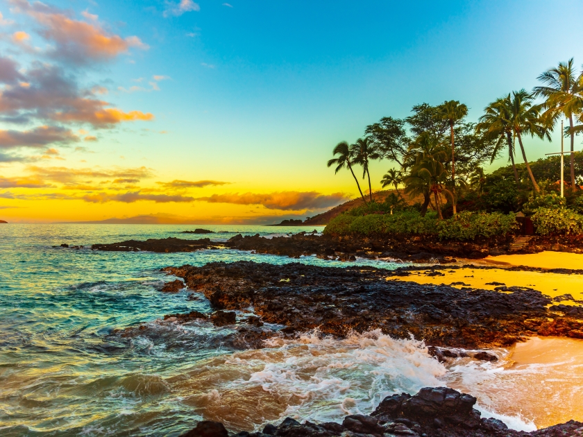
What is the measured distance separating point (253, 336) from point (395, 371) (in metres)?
3.53

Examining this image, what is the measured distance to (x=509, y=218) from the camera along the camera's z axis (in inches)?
1017

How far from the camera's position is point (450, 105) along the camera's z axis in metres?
33.0

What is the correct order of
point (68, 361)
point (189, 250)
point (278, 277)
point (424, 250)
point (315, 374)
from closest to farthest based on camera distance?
point (315, 374)
point (68, 361)
point (278, 277)
point (424, 250)
point (189, 250)

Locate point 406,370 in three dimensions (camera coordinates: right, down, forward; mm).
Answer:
(2175, 2872, 6289)

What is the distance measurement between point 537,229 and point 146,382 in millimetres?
27830

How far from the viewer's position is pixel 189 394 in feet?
18.0

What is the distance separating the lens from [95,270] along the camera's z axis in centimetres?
2223

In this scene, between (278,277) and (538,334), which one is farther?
(278,277)

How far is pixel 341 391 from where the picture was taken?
18.0 feet

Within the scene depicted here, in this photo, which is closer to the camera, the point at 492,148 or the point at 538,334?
the point at 538,334

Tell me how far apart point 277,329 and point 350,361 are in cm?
278

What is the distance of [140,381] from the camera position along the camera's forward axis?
6031 millimetres

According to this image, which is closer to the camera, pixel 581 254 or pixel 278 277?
pixel 278 277

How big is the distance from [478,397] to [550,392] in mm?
1107

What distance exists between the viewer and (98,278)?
62.3ft

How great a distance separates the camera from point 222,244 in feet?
146

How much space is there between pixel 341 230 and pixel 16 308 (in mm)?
33282

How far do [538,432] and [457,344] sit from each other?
3.71m

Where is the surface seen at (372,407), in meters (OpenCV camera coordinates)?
(1.21, 2.83, 4.98)

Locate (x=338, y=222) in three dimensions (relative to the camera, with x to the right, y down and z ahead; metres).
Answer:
(6.08, 0.50, 43.12)

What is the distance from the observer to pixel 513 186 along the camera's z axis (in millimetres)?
31844

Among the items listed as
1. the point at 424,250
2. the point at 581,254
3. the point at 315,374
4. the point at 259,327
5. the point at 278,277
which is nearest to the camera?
the point at 315,374
